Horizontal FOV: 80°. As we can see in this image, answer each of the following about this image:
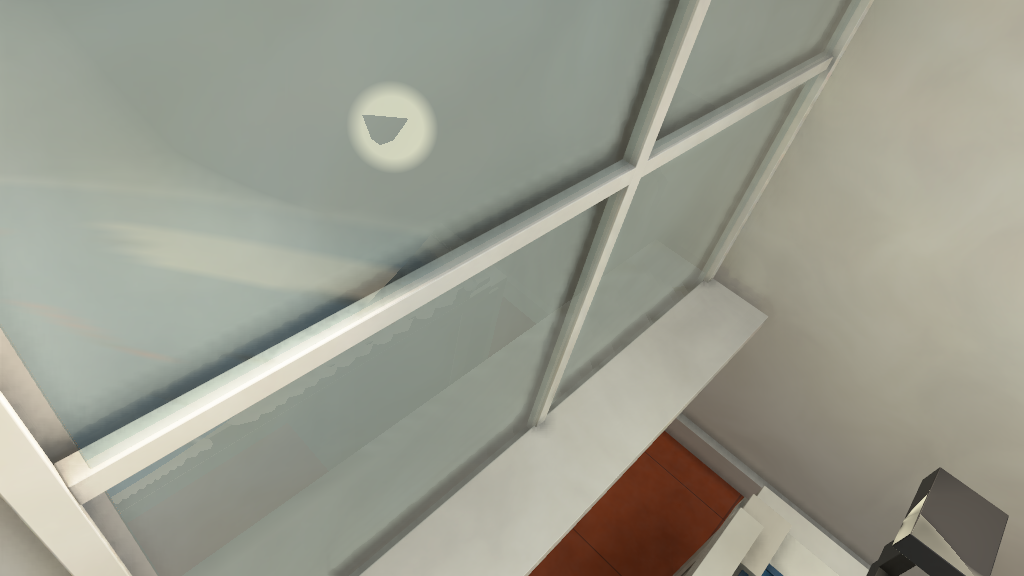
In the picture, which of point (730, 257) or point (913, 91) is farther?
point (730, 257)

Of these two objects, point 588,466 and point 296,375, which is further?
point 588,466

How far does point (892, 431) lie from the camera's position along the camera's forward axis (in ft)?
6.686

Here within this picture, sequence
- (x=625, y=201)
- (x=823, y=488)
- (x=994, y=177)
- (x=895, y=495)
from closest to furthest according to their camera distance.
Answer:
(x=625, y=201)
(x=994, y=177)
(x=895, y=495)
(x=823, y=488)

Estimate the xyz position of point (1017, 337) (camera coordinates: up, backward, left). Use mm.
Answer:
(-134, -1666, -1368)

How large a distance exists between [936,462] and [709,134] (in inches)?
59.53

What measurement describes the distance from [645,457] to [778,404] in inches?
24.10

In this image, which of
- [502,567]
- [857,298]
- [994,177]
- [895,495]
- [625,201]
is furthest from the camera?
[895,495]

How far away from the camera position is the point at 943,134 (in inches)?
62.21

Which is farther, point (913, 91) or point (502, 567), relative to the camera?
point (913, 91)

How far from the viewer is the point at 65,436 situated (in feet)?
1.807

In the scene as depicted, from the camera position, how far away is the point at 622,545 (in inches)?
92.48

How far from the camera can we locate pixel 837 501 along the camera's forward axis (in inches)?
91.20

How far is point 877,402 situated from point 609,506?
1043mm

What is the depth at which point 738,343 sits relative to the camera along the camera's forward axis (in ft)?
6.437

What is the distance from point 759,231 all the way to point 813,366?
20.36 inches

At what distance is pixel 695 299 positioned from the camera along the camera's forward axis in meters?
2.071

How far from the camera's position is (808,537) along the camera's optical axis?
173.2cm

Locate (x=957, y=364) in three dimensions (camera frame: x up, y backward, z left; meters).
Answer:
(-0.224, -1.803, -1.305)

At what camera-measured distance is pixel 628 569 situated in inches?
90.12

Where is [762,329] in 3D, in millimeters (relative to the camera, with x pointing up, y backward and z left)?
(-149, -2213, -900)

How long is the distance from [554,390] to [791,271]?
1016mm

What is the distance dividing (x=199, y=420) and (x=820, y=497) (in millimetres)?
2406
